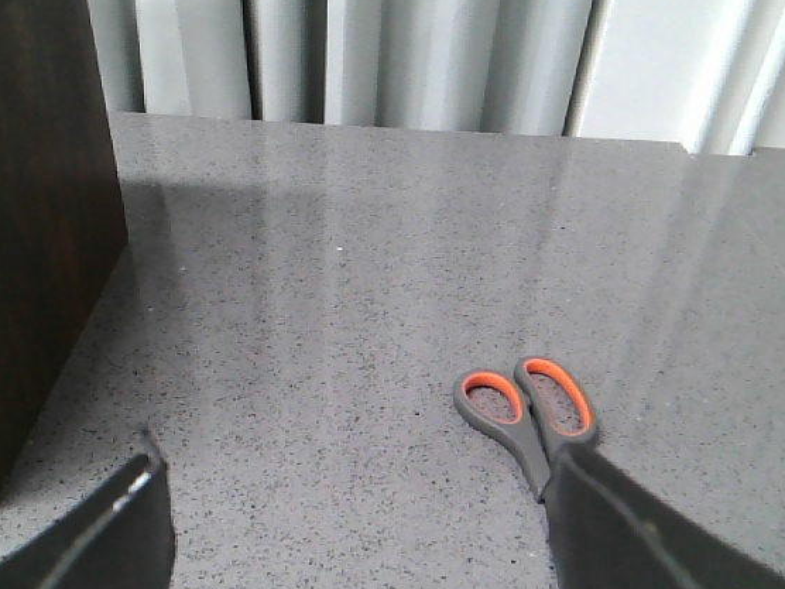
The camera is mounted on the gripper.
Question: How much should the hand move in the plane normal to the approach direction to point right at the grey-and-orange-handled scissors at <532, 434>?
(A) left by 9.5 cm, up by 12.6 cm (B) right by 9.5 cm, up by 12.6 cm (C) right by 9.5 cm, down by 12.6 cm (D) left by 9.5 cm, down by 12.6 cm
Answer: C

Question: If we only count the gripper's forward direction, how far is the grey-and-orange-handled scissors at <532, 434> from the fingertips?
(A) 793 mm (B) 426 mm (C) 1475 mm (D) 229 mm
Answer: D

